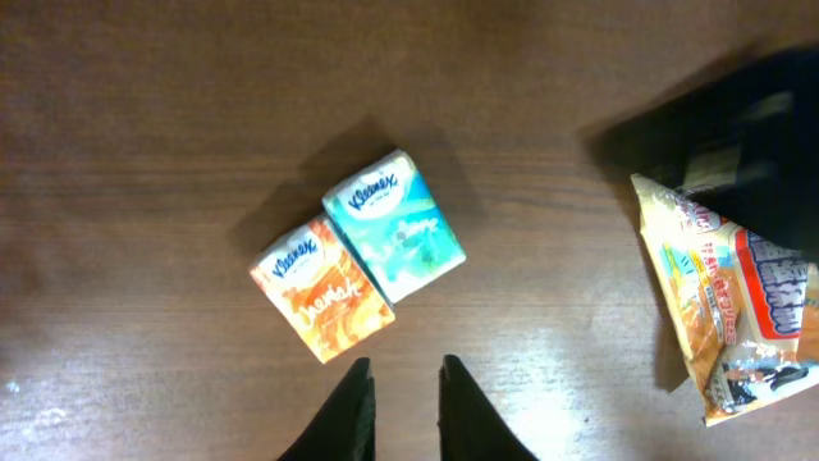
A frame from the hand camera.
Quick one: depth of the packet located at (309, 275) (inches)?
9.1 in

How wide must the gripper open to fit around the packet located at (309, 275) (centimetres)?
5.1 cm

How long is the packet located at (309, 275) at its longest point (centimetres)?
7.5 cm

